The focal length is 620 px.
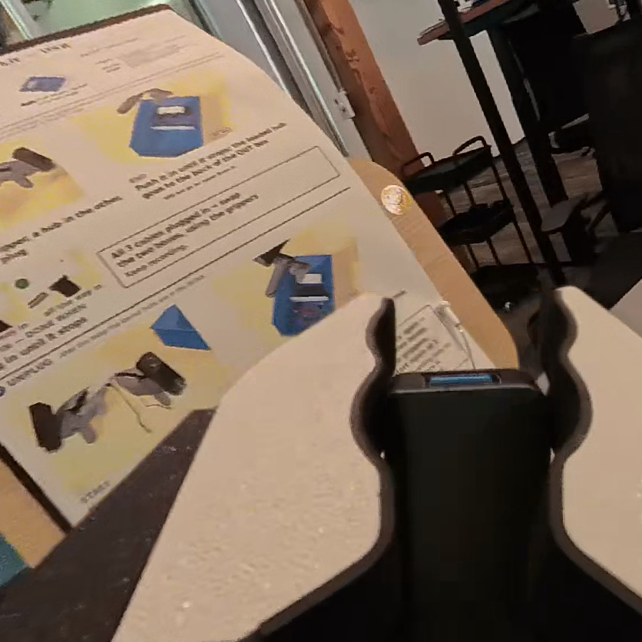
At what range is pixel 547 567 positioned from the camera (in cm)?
7.1

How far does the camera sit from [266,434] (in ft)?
0.30

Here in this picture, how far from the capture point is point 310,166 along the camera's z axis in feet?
1.58

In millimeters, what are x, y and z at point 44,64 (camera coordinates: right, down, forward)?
(-190, -185, 524)

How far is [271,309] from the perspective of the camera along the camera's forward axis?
44.6cm

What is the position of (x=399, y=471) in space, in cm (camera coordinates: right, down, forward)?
(1.4, 2.7, 10.7)

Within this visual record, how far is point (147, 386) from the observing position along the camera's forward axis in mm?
415

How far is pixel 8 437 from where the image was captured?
39.3 cm

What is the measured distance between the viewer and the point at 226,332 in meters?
0.43

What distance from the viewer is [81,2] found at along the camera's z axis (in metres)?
4.35

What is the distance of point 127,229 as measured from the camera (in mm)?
441

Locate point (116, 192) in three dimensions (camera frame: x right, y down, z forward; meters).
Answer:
(-0.124, -0.082, 0.451)
